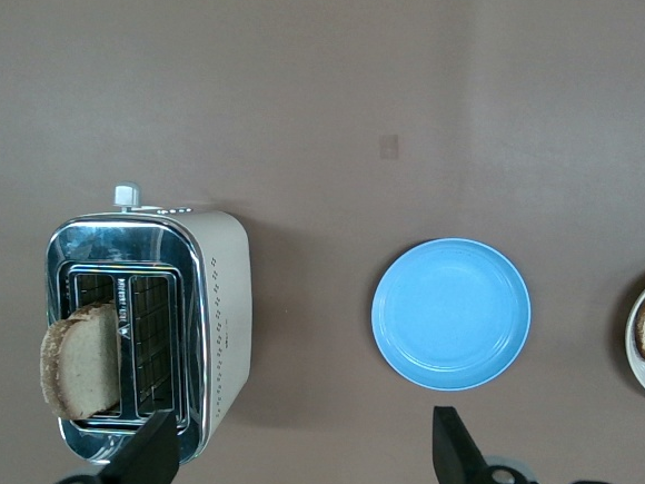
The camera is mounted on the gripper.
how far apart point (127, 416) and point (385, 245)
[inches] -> It's about 13.6 inches.
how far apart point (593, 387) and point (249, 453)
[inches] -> It's about 18.8 inches.
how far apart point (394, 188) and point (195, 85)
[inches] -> It's about 11.2 inches.
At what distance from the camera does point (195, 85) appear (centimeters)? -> Looks like 55.4 centimeters.
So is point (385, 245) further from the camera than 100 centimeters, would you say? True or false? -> false
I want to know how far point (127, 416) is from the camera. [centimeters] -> It's roughly 41.2 centimeters from the lens.
